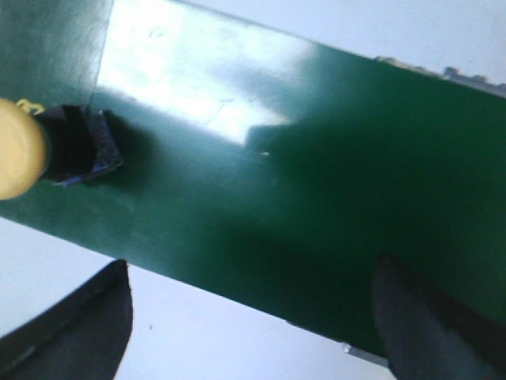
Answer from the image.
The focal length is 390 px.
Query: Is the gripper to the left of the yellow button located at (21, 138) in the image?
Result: no
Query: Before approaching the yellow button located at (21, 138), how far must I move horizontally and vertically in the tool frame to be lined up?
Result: 8.4 cm left, 3.6 cm up
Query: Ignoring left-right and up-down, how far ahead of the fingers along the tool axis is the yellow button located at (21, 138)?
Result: ~3.6 cm
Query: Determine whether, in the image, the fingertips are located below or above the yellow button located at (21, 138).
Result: below
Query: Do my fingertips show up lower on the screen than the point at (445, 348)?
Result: no
